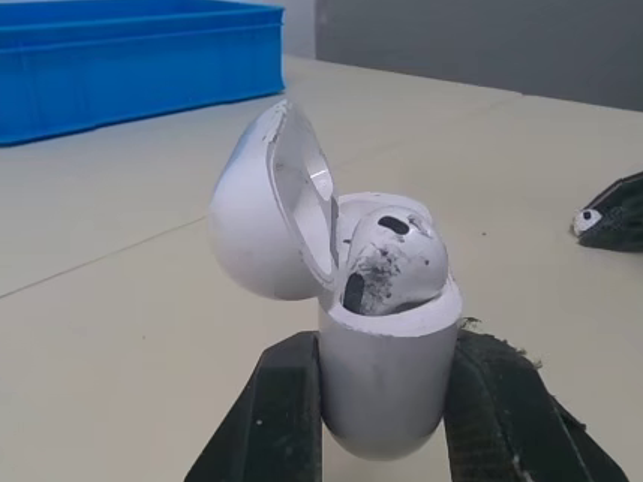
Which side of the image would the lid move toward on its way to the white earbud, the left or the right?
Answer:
Right.
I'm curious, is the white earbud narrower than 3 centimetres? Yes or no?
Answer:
Yes.
